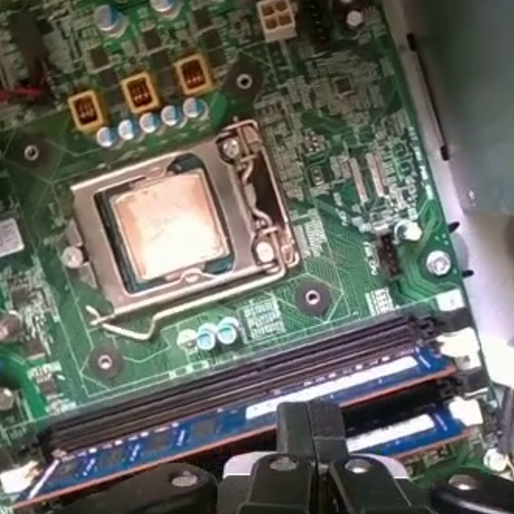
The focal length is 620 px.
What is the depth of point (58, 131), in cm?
20.4
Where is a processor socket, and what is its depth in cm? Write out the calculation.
Location: (180, 232)
Edges: (81, 271), (281, 197)
Size in pixels = √((281 - 81)² + (271 - 197)²) = 213 px
Actual size ≈ 7.2 cm
Distance = focal length · actual size / size in pixels = 620 · 7.2 / 213 = 21.0 cm
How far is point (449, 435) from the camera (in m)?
0.182
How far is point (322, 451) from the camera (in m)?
0.134
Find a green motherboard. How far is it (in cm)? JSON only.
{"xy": [204, 115], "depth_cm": 20.1}
